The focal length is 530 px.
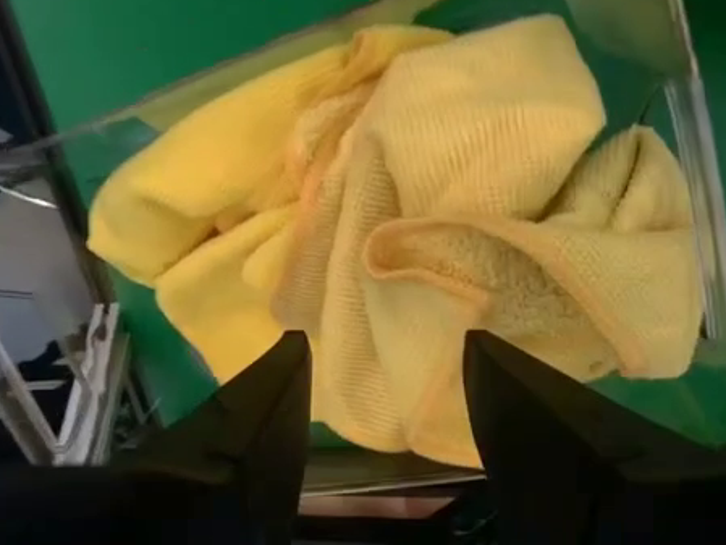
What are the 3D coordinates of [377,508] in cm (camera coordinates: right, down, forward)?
(0.8, 13.8, 30.9)

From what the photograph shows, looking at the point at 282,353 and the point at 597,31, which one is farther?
the point at 597,31

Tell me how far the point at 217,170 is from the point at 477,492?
0.711 ft

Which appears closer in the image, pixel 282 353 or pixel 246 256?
pixel 282 353

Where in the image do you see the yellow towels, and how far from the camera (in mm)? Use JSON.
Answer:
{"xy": [474, 202], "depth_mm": 134}

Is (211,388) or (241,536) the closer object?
(241,536)

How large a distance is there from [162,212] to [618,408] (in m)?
0.178

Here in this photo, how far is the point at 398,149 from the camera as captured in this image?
5.50 inches

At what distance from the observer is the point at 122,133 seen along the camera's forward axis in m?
0.266

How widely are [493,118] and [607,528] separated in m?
0.097

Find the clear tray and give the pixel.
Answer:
(700, 168)

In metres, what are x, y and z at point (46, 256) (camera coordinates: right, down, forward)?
(-0.190, -0.010, 0.306)

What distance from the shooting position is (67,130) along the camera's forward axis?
0.272 metres

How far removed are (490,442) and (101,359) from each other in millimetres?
265

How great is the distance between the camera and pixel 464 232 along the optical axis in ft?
0.442

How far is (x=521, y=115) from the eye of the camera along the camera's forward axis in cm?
13.2

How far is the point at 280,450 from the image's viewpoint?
0.239ft

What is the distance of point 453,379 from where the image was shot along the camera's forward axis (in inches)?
5.89

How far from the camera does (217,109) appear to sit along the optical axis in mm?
183
